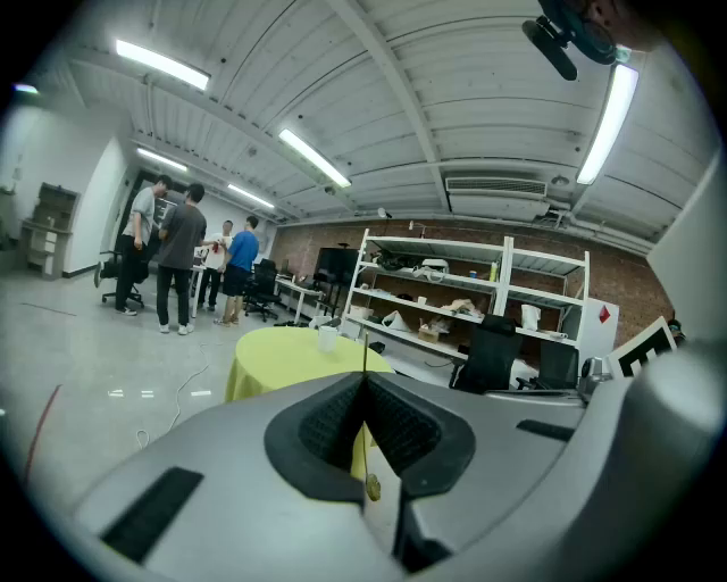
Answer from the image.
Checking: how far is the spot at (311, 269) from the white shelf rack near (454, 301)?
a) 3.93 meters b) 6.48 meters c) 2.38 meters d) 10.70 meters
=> a
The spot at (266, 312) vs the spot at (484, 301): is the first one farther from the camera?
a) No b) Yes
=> b
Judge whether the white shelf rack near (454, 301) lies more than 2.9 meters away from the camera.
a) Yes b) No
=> b
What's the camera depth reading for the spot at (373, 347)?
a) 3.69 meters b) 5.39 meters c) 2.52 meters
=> c
